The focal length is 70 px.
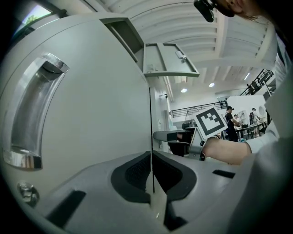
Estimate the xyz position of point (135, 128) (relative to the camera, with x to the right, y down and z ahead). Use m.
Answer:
(-0.029, 0.027, 0.144)

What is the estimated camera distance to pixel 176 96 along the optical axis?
6.51 metres

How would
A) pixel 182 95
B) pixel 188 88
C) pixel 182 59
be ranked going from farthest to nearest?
pixel 182 95 → pixel 188 88 → pixel 182 59

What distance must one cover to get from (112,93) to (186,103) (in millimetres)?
7190

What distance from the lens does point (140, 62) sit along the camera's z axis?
0.35 meters

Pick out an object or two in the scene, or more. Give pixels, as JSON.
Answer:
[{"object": "handle", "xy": [29, 118]}]

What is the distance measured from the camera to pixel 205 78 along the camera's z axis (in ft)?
14.16

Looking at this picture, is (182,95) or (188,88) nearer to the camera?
(188,88)

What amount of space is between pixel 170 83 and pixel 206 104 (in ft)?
13.62

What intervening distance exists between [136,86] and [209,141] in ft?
0.76

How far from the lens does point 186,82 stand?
485.2cm

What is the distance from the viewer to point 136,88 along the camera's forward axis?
17.6 centimetres

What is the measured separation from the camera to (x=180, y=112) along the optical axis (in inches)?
257.12

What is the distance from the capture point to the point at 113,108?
10.1cm

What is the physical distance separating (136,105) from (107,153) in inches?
4.62

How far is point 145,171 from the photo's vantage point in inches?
3.31

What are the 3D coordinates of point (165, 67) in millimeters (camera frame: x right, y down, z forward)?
(76, -236, 283)

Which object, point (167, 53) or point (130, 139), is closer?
point (130, 139)
